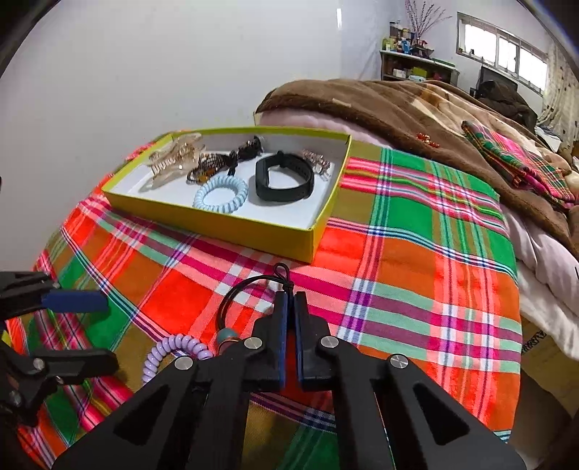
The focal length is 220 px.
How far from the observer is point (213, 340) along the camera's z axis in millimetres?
121

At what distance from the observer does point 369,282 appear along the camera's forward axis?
0.135 m

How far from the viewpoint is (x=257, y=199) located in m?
0.200

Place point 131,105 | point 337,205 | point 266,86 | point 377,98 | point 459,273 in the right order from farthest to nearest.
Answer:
point 266,86 → point 131,105 → point 377,98 → point 337,205 → point 459,273

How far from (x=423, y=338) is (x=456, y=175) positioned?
0.217 metres

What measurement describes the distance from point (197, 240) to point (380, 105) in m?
0.441

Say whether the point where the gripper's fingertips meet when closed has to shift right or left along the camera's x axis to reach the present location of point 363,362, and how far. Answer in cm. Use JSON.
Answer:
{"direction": "right", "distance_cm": 2.5}

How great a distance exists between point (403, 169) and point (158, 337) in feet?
0.916

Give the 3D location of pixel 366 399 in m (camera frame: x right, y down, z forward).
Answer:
(0.022, 0.045, 0.049)

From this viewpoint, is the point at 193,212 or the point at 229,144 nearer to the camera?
the point at 193,212

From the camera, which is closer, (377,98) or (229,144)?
(229,144)

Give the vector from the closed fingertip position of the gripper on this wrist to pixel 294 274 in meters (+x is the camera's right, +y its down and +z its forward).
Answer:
(0.004, -0.016, 0.017)

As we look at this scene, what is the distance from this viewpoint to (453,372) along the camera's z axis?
87mm

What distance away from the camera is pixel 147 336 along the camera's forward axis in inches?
4.75

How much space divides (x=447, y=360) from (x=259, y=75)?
1.282 m

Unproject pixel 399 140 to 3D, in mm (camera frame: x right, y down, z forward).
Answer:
(190, -175, 315)

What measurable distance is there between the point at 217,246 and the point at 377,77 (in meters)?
2.266

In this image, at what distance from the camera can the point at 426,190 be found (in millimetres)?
194

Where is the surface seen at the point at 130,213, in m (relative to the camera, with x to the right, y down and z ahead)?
(-0.183, -0.035, 0.211)

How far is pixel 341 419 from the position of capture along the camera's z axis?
48 millimetres

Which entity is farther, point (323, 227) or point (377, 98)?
point (377, 98)

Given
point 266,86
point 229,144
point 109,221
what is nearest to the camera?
point 109,221

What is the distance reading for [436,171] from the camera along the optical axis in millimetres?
214

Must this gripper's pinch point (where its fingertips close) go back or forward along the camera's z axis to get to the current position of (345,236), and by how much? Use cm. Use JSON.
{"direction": "forward", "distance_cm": 3.4}

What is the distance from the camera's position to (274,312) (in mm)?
99

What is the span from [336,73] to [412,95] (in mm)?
1106

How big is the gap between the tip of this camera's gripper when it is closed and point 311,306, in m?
0.014
